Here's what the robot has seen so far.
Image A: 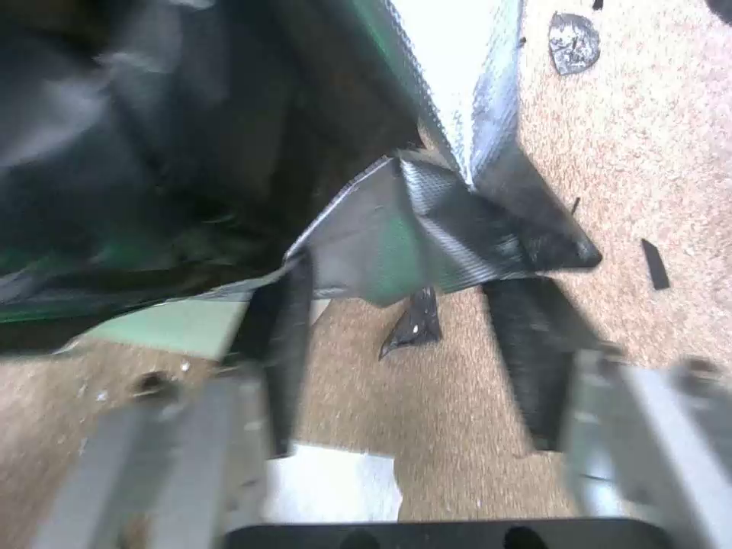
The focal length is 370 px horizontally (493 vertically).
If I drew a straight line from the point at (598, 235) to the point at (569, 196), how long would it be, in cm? About 3.6 centimetres, straight-line.
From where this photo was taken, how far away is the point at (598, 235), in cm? Around 32.6 centimetres.
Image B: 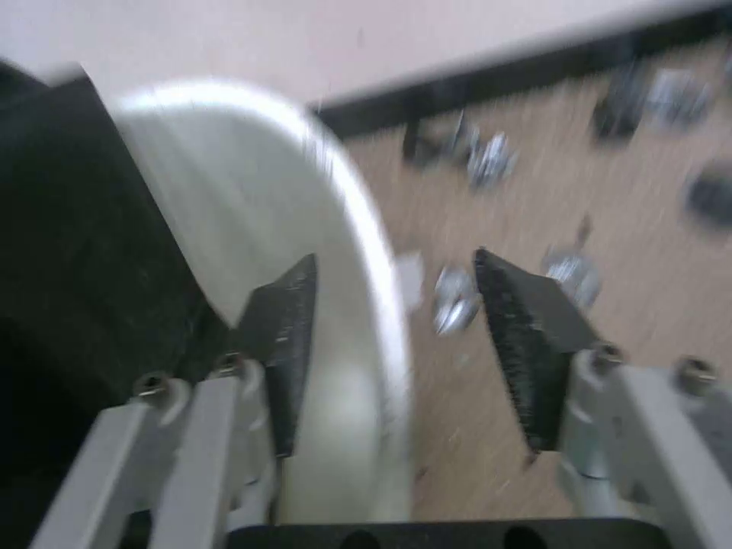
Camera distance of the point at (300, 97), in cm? The camera is 47.3 centimetres from the point at (300, 97).
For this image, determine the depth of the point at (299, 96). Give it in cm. It's about 47.3 centimetres away.
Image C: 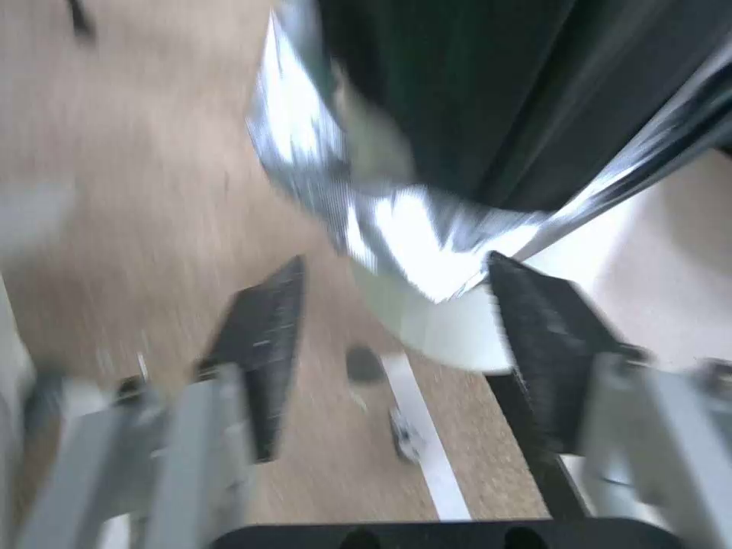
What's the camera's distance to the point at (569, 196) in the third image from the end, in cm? About 33.5 centimetres.
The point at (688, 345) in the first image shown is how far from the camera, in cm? 30.1 centimetres, roughly.
